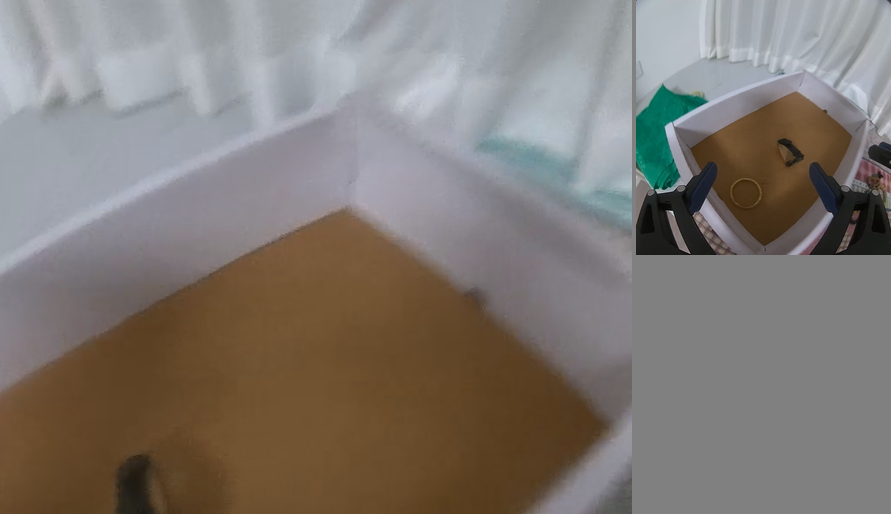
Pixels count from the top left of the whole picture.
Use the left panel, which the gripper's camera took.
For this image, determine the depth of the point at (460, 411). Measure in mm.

310

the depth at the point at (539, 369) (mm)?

330

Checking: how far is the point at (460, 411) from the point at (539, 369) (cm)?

6.7

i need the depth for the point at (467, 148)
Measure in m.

0.346

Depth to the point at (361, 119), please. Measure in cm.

40.5

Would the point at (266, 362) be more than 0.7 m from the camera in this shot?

No.

